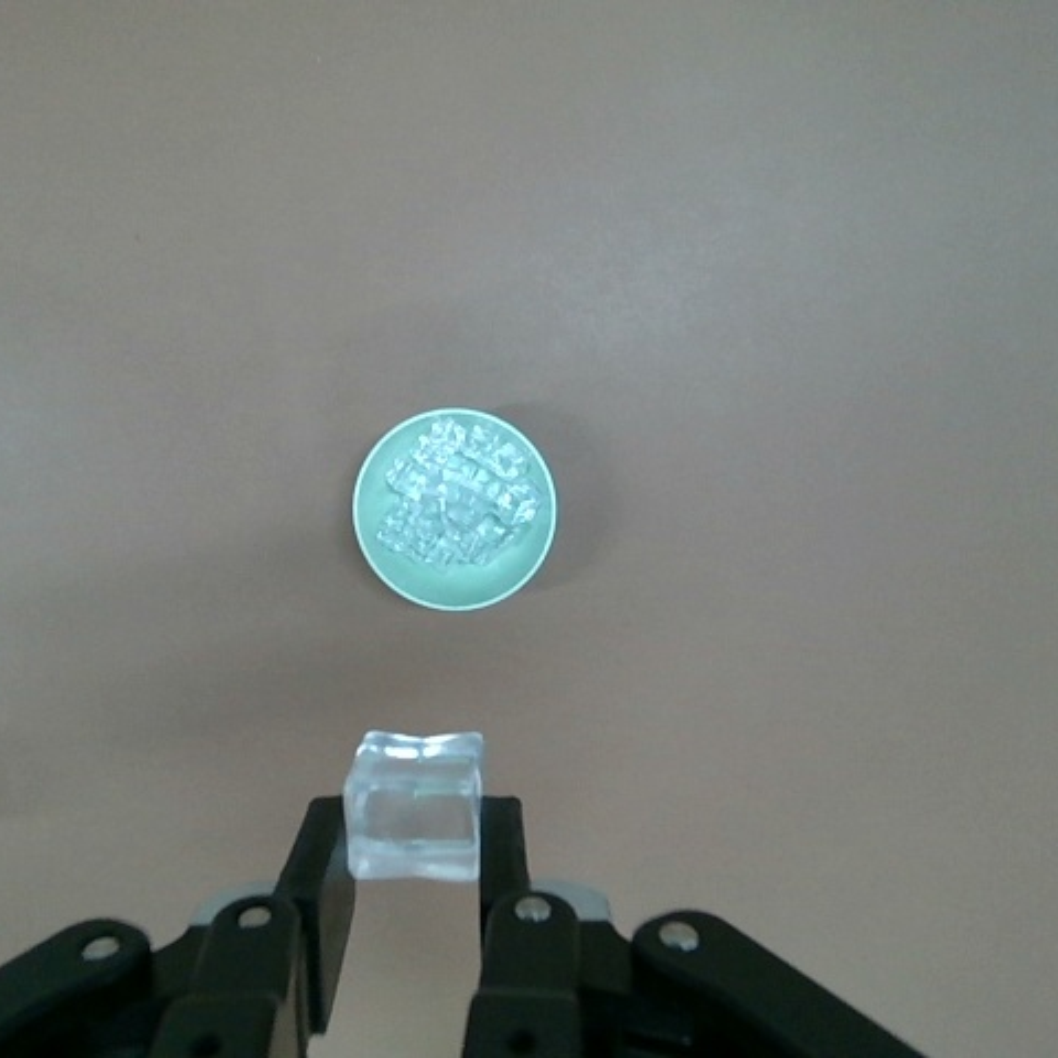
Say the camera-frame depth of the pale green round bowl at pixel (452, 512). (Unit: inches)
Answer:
23.2 in.
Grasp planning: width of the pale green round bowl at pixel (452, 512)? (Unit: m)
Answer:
0.135 m.
